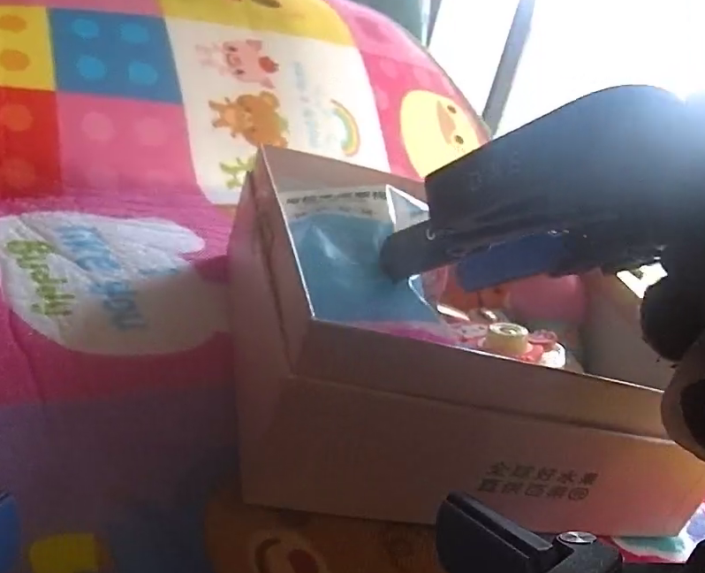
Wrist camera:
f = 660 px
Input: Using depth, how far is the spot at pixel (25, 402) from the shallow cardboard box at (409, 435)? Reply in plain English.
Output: The distance of the spot at pixel (25, 402) from the shallow cardboard box at (409, 435) is about 13.0 cm.
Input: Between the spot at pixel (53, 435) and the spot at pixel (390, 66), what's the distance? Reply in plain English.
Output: The distance separating the spot at pixel (53, 435) and the spot at pixel (390, 66) is roughly 54.6 cm.
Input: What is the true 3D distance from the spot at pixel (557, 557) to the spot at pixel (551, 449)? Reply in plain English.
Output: The straight-line distance between the spot at pixel (557, 557) and the spot at pixel (551, 449) is 11.9 cm.
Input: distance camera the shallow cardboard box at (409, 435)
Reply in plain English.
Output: The shallow cardboard box at (409, 435) sits 19.8 cm from the camera.
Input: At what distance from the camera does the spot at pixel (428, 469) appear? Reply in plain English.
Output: The spot at pixel (428, 469) sits 20.6 cm from the camera.
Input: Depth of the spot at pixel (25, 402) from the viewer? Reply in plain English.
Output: The spot at pixel (25, 402) lies at roughly 20.5 cm from the camera.
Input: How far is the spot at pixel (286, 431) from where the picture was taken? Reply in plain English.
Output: The distance from the camera to the spot at pixel (286, 431) is 18.9 cm.
